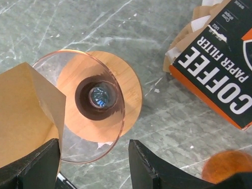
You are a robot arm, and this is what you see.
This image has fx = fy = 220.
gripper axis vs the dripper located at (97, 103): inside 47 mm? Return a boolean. False
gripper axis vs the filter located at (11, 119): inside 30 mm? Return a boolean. False
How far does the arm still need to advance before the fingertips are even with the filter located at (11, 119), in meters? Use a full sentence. The remaining forward travel before the fingers are even with the filter located at (11, 119) is 0.021 m.
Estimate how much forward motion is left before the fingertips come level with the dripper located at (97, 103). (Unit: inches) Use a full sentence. The forward distance from the fingertips along the approach axis to the dripper located at (97, 103) is 4.9 in.
